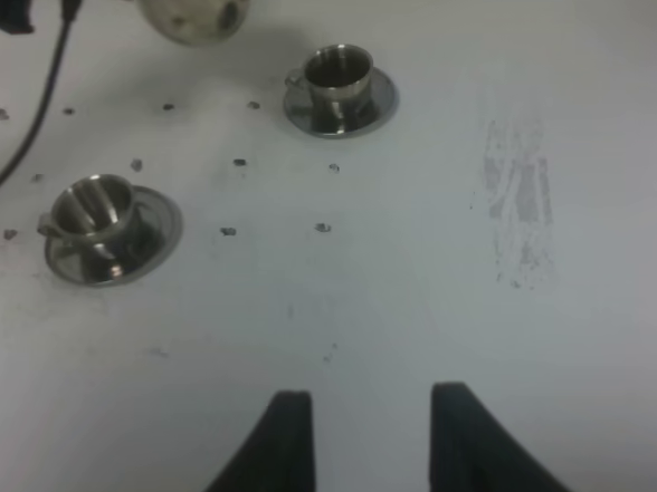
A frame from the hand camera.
point [140, 235] camera depth: 48.5 cm
Distance (point [375, 423], point [339, 258]): 12.6 cm
farthest of point [392, 288] and point [273, 169]: point [273, 169]
point [339, 258] compared to point [375, 423], nearer: point [375, 423]
measured distance point [392, 288] to point [229, 132]: 21.8 cm
point [341, 210] distance from viewpoint: 49.9 cm
